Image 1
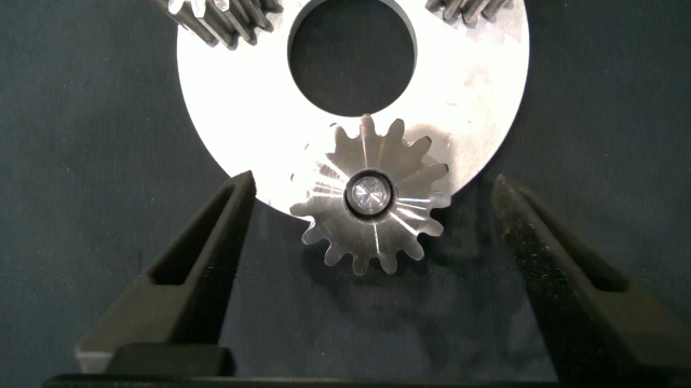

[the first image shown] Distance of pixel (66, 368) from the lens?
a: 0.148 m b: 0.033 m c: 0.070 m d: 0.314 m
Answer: a
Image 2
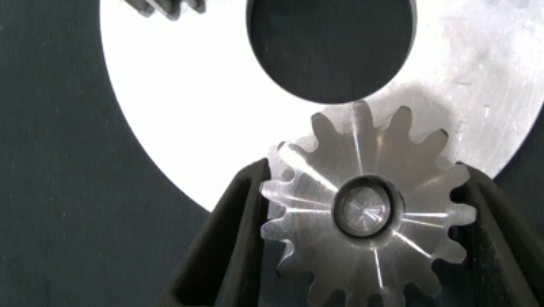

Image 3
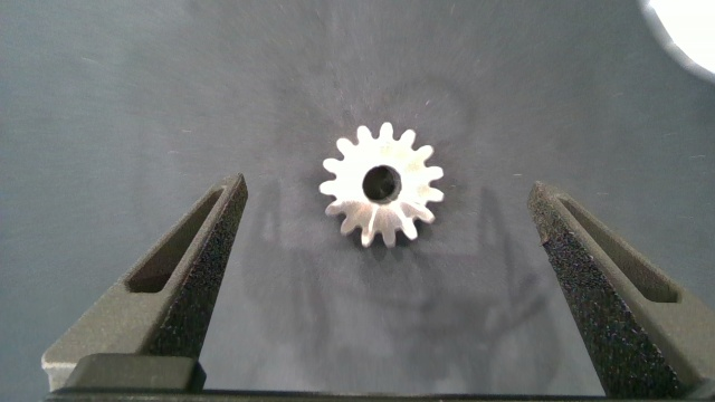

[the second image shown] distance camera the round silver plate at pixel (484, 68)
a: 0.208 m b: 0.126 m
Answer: b
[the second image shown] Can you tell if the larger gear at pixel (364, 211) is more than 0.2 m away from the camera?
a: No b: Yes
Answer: a
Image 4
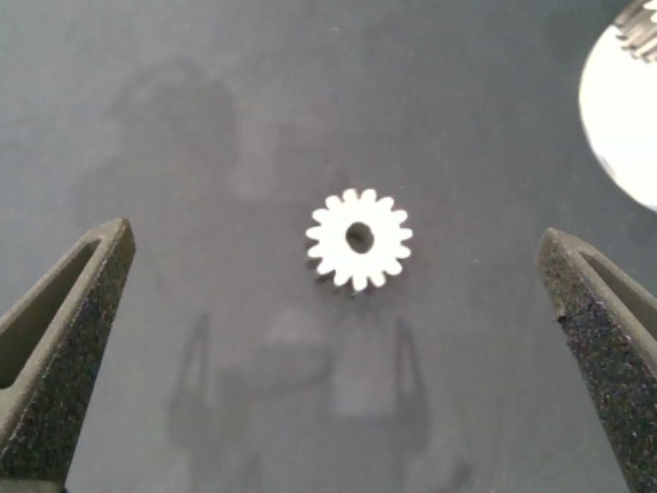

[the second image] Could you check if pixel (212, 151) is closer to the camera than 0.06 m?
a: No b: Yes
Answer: a
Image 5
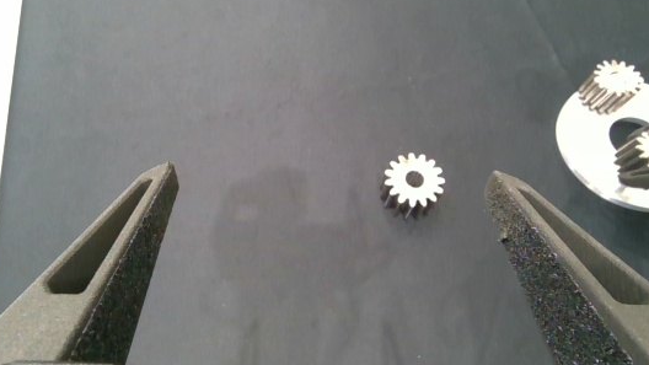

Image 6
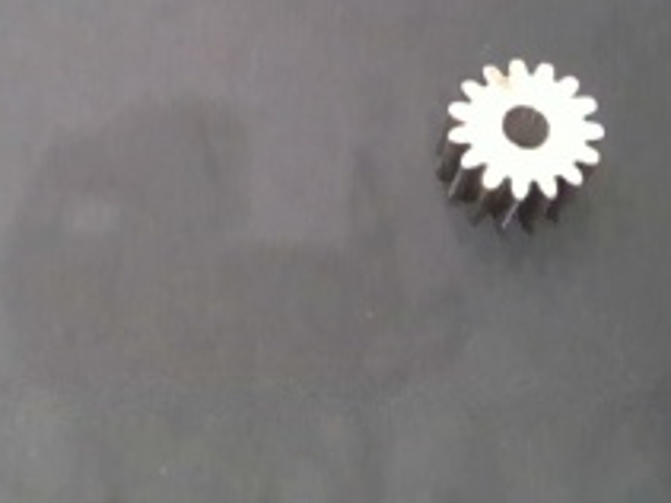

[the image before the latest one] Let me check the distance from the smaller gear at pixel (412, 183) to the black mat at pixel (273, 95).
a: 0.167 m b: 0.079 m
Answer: a
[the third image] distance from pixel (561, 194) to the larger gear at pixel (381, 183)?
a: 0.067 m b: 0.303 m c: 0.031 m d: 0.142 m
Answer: a
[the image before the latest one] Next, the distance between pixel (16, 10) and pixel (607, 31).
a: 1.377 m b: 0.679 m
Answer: b
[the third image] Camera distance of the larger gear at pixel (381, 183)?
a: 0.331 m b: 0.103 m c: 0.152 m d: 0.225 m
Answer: c
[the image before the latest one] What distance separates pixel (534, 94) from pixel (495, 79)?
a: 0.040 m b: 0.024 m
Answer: a
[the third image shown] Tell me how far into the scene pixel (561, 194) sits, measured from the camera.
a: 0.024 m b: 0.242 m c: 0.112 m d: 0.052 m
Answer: c
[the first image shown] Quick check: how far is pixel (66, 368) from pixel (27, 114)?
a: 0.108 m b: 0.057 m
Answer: a
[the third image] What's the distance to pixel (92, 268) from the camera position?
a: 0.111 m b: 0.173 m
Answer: b
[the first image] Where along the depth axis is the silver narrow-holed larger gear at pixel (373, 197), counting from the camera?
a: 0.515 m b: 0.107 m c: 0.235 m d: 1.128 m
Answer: b
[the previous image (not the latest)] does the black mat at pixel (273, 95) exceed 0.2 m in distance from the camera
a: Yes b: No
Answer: a
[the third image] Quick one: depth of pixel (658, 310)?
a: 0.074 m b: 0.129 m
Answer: a
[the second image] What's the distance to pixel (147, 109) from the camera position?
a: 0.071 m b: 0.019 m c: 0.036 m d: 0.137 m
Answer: d
